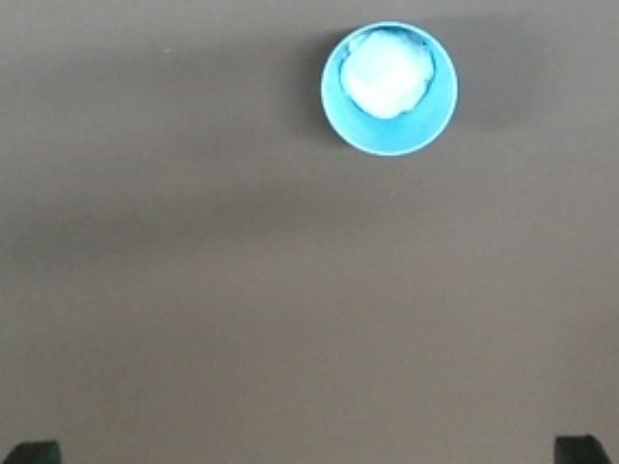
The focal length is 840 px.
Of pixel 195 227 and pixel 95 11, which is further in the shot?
pixel 195 227

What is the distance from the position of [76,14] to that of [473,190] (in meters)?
0.291

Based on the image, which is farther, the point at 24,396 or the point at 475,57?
the point at 24,396

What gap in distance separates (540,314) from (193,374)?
25.9cm

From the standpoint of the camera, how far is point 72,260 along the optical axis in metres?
0.614

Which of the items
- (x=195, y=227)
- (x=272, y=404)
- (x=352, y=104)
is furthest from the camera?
(x=272, y=404)

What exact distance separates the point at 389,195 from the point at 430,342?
4.57 inches

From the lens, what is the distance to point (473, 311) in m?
0.602

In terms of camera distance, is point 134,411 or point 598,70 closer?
point 598,70

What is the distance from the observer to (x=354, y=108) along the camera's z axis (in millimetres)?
525

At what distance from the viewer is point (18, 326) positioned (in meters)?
0.638

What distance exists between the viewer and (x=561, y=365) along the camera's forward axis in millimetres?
611

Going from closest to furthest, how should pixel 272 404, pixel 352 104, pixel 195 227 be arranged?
pixel 352 104 < pixel 195 227 < pixel 272 404

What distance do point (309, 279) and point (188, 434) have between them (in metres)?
0.160

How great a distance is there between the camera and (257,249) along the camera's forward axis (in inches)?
23.58

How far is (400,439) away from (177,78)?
314 millimetres

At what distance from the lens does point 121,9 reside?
0.545 meters

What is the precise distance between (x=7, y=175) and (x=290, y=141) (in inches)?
7.87

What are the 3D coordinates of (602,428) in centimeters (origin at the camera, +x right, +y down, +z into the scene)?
(22.0, 14.6, 62.7)

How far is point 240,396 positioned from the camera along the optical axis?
64.3 centimetres

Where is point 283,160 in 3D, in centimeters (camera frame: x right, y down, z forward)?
(-1.7, -5.0, 57.3)

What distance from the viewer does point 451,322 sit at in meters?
0.606

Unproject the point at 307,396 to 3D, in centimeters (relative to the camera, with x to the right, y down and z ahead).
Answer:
(0.0, 12.0, 63.8)
